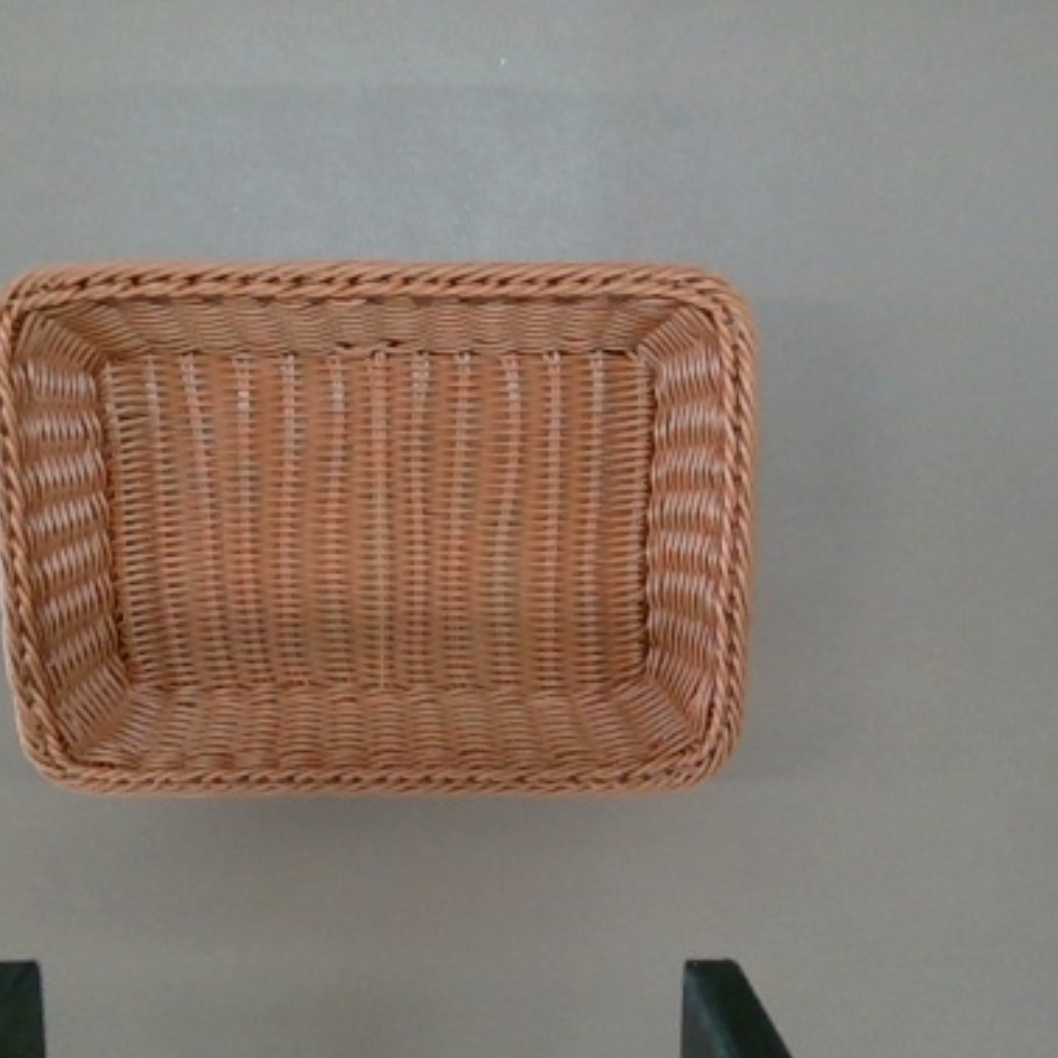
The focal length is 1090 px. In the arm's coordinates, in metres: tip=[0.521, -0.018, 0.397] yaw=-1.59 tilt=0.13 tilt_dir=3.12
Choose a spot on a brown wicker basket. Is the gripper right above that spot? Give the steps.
Brown wicker basket: pixel (354, 527)
Where the gripper would land: (412, 531)
Error right in the image ≈ -0.029 m
Error up in the image ≈ 0.003 m
Image right, in the arm's axes = (cos(yaw), sin(yaw)) = (cos(-1.59), sin(-1.59)) = (-0.019, -1.000)
Image up, in the arm's axes = (-sin(yaw), cos(yaw)) = (1.000, -0.019)
Move = error right * image right + error up * image up = -0.029 * (-0.019, -1.000) + 0.003 * (1.000, -0.019) = (0.004, 0.029) m
New position = tip + move = (0.521, -0.018) + (0.004, 0.029) = (0.525, 0.011) m
Distance to move = sqrt(0.004^2 + 0.029^2) = 0.029 m
Lined up (within 0.02 m)? 0.029 >= 0.02, so no
